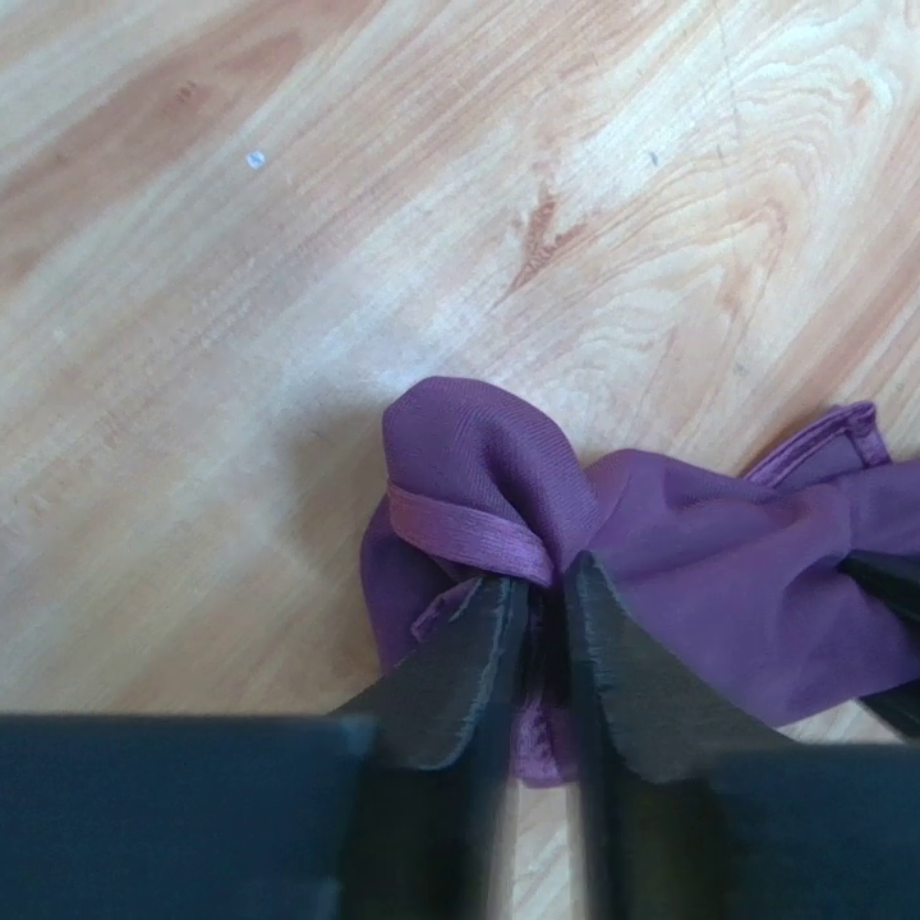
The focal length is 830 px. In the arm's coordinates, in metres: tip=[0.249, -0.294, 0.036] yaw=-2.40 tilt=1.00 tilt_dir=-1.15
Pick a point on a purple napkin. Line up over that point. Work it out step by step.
Purple napkin: pixel (723, 547)
Going straight down, the gripper lands at: (486, 563)
Error right in the image ≈ 0.052 m
Error up in the image ≈ 0.003 m
Image right, in the arm's axes = (cos(yaw), sin(yaw)) = (cos(-2.40), sin(-2.40)) = (-0.737, -0.675)
Image up, in the arm's axes = (-sin(yaw), cos(yaw)) = (0.675, -0.737)
Move = error right · image right + error up · image up = 0.052 · (-0.737, -0.675) + 0.003 · (0.675, -0.737) = (-0.036, -0.037) m
Target = tip + move = (0.249, -0.294) + (-0.036, -0.037) = (0.213, -0.331) m
Length of the move = √((-0.036)² + (-0.037)²) = 0.052 m
Lined up before moving (within 0.02 m)? 0.052 ≥ 0.02, so no
